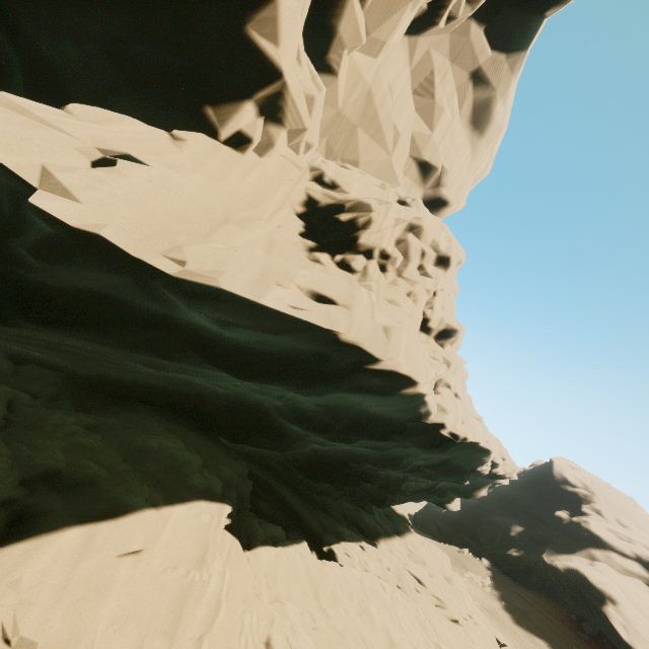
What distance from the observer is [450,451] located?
13.2 metres

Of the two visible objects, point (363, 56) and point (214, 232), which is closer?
point (214, 232)

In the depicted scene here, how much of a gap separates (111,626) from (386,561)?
15908 millimetres

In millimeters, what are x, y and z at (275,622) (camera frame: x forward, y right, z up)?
(8227, -1247, -7545)

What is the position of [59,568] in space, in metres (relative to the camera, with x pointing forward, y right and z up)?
(5.47, -4.47, -4.11)

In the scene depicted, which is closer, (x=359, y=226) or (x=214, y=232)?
(x=214, y=232)

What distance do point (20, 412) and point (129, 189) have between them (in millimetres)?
8570

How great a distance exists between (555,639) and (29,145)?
51.4 metres

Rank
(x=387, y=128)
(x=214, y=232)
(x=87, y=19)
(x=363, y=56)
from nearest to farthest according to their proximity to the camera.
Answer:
(x=214, y=232), (x=87, y=19), (x=363, y=56), (x=387, y=128)

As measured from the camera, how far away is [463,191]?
936 inches

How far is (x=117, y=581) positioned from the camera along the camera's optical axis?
5.88m

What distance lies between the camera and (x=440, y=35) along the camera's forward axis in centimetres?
1700

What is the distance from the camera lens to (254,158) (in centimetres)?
947

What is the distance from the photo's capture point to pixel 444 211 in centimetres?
2322

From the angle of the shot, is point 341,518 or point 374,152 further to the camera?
point 341,518

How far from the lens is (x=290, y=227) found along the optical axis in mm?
9094

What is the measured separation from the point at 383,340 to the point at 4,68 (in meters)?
9.74

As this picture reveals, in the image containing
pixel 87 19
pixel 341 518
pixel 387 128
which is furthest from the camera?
pixel 341 518

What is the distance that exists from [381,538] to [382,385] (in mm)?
20654

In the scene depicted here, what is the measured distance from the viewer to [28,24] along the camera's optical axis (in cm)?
740

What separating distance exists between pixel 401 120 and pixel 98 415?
1927 centimetres

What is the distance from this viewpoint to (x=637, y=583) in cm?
3616

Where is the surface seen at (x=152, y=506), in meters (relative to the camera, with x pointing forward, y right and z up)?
(7.36, -3.90, -4.13)
